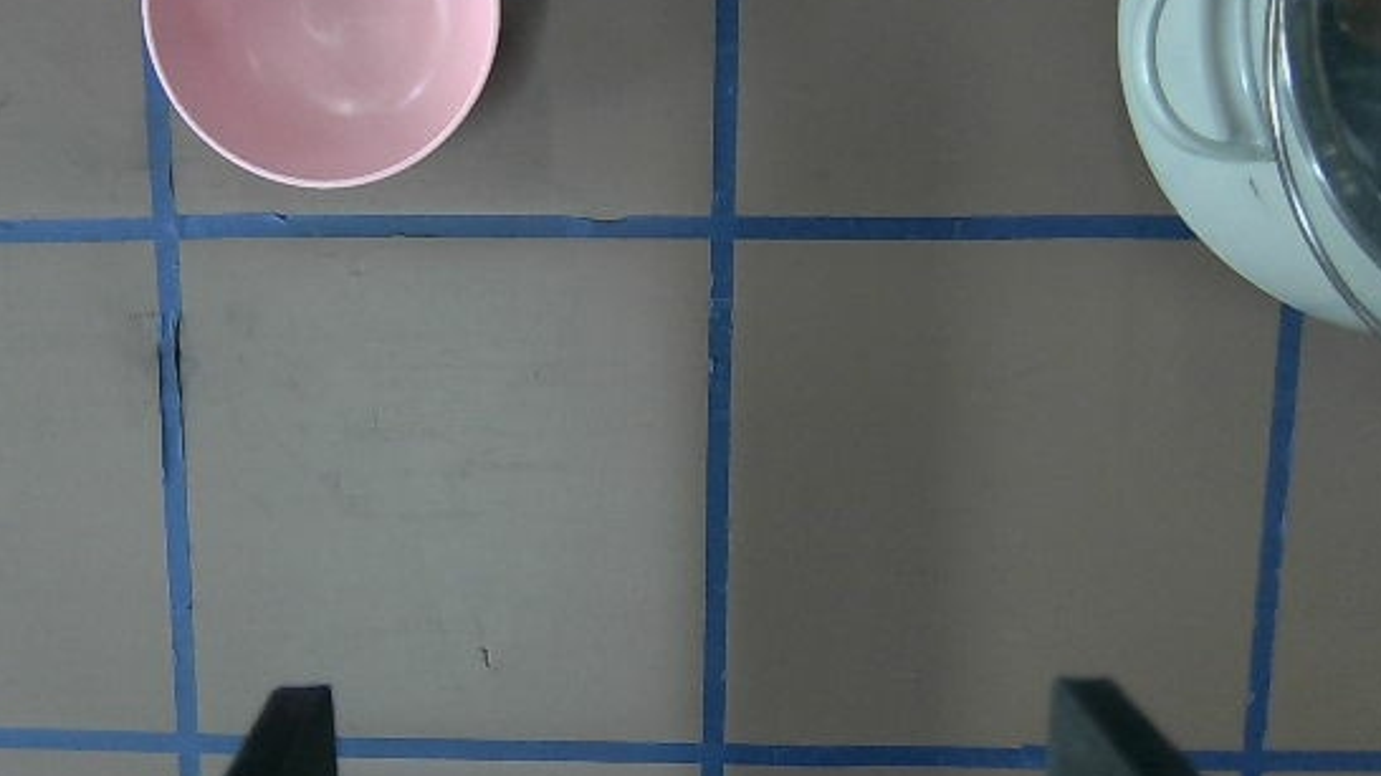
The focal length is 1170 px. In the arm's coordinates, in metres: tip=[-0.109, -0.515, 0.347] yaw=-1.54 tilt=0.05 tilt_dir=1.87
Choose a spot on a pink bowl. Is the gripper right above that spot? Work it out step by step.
Pink bowl: pixel (322, 1)
Spot straight below the gripper: (658, 328)
Gap right in the image: about -0.138 m
Gap up in the image: about 0.138 m
Image right, in the arm's axes = (cos(yaw), sin(yaw)) = (cos(-1.54), sin(-1.54)) = (0.031, -1.000)
Image up, in the arm's axes = (-sin(yaw), cos(yaw)) = (1.000, 0.031)
Move = gap right * image right + gap up * image up = -0.138 * (0.031, -1.000) + 0.138 * (1.000, 0.031) = (0.134, 0.142) m
Goal = tip + move = (-0.109, -0.515) + (0.134, 0.142) = (0.025, -0.373) m
Distance to move = sqrt(0.134^2 + 0.142^2) = 0.195 m
Lined up (within 0.02 m)? 0.195 >= 0.02, so no
